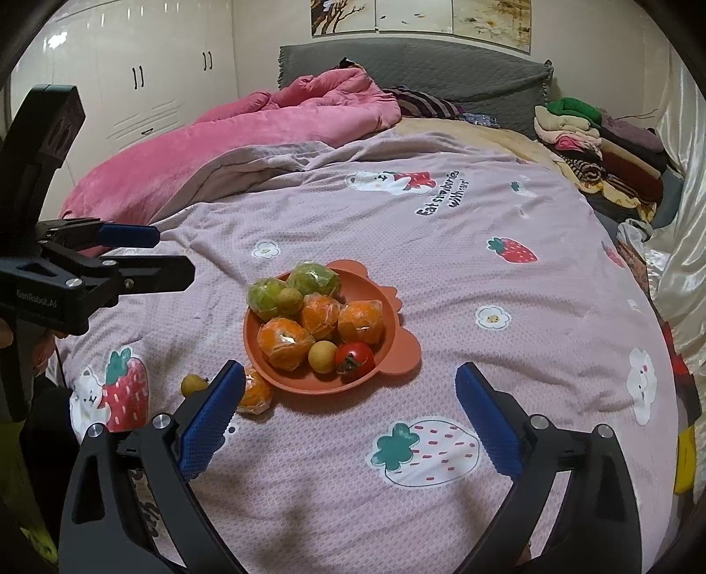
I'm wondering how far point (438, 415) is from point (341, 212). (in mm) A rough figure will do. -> Somewhere around 300 mm.
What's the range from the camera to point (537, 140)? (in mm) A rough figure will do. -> The depth is 1269 mm.
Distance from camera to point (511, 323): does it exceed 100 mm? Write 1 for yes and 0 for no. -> 1
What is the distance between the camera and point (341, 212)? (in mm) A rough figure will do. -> Somewhere near 381 mm.
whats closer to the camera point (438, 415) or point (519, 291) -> Point (438, 415), it seems.
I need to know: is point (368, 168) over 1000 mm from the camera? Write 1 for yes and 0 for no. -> 0
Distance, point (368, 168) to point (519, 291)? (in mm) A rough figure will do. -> That's roughly 401 mm.
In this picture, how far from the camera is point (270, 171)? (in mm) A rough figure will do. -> 480 mm, roughly.
